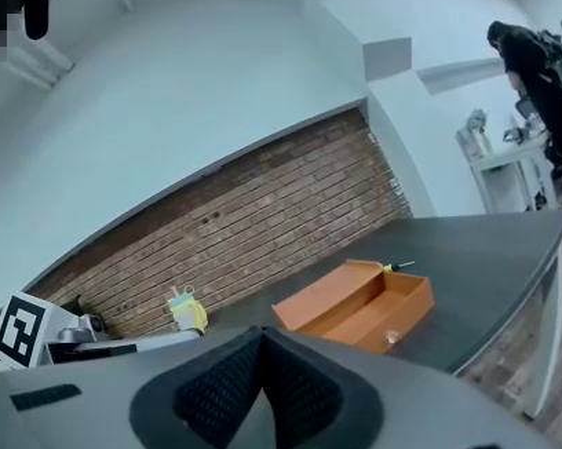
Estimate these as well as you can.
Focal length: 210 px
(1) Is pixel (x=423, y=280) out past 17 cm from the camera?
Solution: Yes
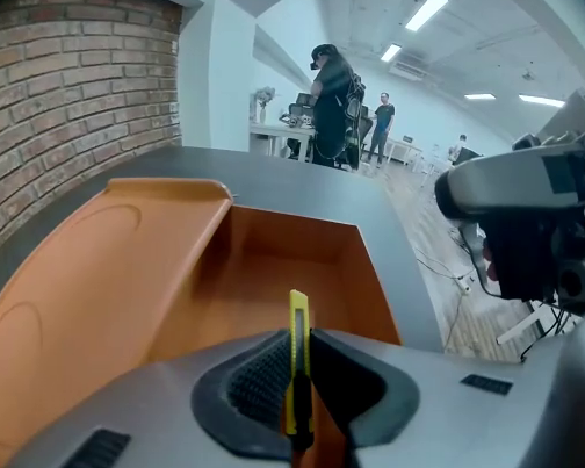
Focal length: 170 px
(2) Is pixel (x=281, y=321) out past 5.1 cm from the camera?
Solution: Yes
